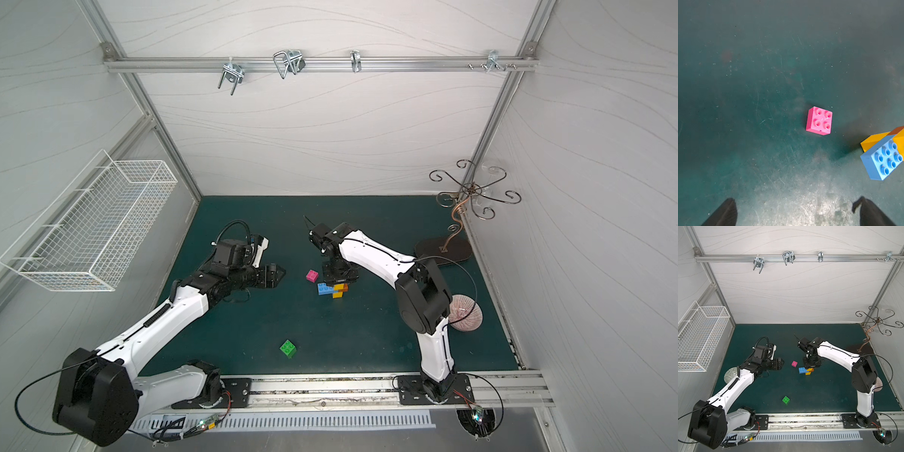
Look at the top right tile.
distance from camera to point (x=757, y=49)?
24.6 cm or so.
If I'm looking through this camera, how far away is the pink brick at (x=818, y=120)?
I'd say 22.9 cm.
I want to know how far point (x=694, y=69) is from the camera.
It's roughly 21.2 cm from the lens.
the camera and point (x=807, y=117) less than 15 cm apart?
No.
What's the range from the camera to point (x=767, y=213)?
The depth is 19.7 cm.
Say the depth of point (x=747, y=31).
It's about 24.8 cm away.
